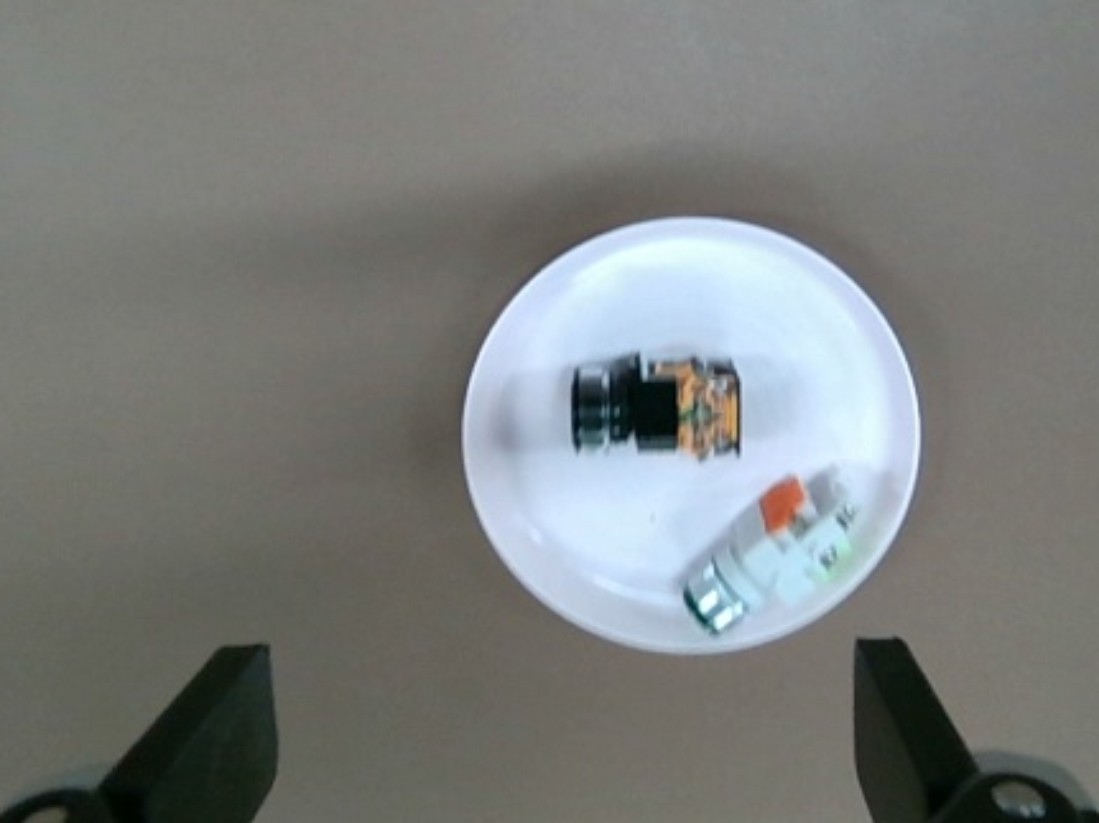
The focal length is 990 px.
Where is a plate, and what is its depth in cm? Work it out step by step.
Position in the image: (603, 531)
Edge pixels: (462, 436), (919, 436)
Size in pixels = 919 - 462 = 457 px
True size ≈ 18.7 cm
Depth = focal length * true size / size in pixels = 990 * 18.7 / 457 = 40.5 cm
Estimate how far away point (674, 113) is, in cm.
39.3
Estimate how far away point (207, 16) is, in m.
0.389
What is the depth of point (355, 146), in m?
0.399
